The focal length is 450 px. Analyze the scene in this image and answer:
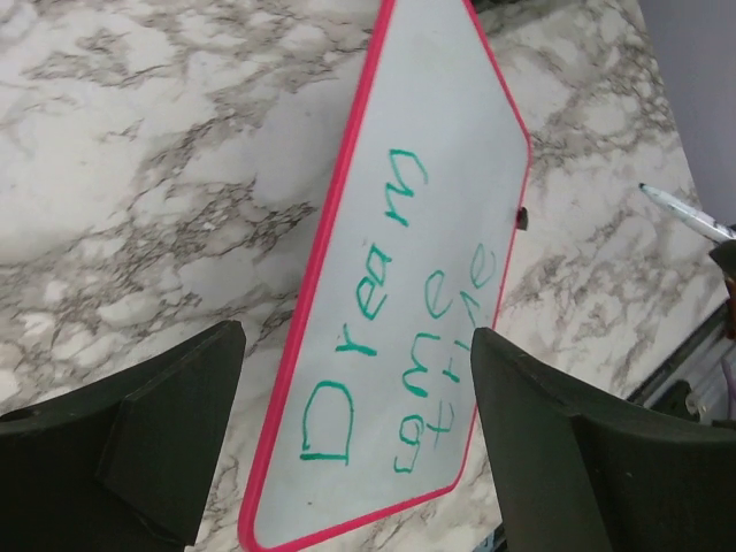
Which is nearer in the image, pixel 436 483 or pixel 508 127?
pixel 436 483

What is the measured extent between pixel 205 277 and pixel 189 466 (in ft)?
0.86

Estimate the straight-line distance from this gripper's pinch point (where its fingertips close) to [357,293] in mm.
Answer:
90

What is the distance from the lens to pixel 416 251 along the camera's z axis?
28.6cm

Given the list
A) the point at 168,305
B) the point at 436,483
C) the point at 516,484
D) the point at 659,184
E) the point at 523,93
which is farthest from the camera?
the point at 659,184

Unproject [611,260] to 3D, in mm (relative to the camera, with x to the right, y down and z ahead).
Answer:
(303, -26, 564)

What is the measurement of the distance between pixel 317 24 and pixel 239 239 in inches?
8.11

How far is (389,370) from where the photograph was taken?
0.914 feet

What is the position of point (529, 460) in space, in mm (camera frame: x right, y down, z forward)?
(33, 37, 92)

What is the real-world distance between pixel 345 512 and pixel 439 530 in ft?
0.74

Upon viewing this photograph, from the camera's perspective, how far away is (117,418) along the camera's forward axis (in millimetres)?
76

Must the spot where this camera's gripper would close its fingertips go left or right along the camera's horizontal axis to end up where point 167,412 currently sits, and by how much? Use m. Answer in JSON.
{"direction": "left", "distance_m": 0.036}

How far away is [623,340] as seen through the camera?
572 mm

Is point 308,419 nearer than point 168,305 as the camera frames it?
Yes

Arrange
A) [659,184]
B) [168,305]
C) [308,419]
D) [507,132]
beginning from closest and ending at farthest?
[308,419] < [168,305] < [507,132] < [659,184]

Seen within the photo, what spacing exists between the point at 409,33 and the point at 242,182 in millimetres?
177

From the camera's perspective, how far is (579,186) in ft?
1.78

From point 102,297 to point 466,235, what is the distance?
271mm

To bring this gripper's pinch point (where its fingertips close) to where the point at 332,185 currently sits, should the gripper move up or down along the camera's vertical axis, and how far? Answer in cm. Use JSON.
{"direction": "up", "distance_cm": 6.5}

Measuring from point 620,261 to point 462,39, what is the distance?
39.1 cm

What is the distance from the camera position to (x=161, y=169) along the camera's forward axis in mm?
337

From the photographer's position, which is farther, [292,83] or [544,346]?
[544,346]

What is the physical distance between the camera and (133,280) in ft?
1.07

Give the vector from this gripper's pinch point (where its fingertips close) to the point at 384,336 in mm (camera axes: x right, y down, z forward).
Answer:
(14, 14, 119)

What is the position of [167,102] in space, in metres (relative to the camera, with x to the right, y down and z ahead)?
(-0.155, -0.136, 0.340)

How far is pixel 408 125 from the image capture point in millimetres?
263

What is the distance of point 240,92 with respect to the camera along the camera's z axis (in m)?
0.36
